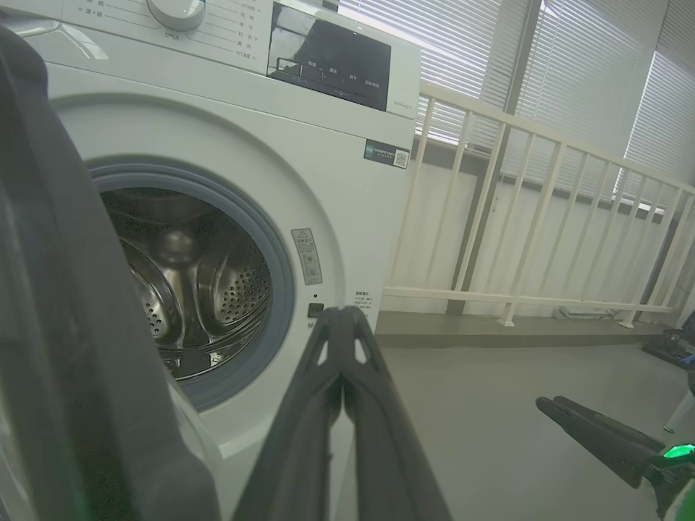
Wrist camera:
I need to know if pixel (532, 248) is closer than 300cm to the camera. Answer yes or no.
Yes.

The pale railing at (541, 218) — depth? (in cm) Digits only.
149.8

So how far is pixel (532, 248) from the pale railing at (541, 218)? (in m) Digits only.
0.137

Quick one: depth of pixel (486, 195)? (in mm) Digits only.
1445

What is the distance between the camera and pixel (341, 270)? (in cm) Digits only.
47.9

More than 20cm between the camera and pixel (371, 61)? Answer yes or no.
Yes.

